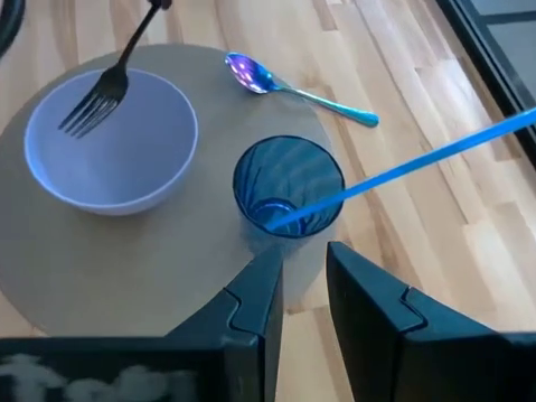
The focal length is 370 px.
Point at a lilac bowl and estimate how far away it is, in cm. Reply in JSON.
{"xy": [113, 141], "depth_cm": 37.7}
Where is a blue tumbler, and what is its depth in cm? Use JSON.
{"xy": [285, 184], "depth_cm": 35.6}
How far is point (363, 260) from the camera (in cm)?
9.3
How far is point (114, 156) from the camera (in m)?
0.379
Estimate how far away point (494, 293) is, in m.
0.388
